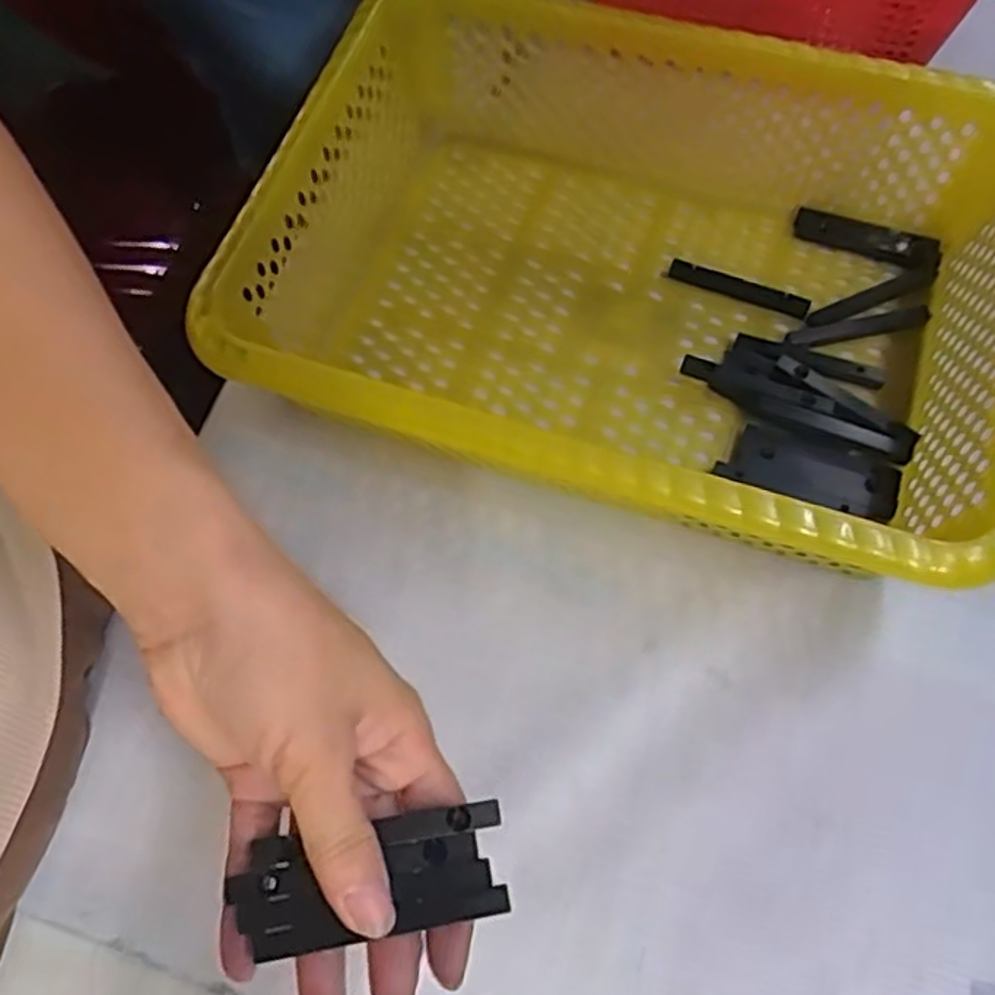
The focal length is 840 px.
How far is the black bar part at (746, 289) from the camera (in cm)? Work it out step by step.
Edge pixels: (668, 268), (808, 310)
Physical size ~ 7.8 cm
Size in pixels = sqrt((808 - 668)**2 + (310 - 268)**2) = 146 px
Depth = focal length * physical size / size in pixels = 840 * 7.8 / 146 = 44.9 cm
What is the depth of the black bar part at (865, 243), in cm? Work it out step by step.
Edge pixels: (792, 222), (939, 259)
Physical size ~ 8.1 cm
Size in pixels = sqrt((939 - 792)**2 + (259 - 222)**2) = 152 px
Depth = focal length * physical size / size in pixels = 840 * 8.1 / 152 = 44.8 cm
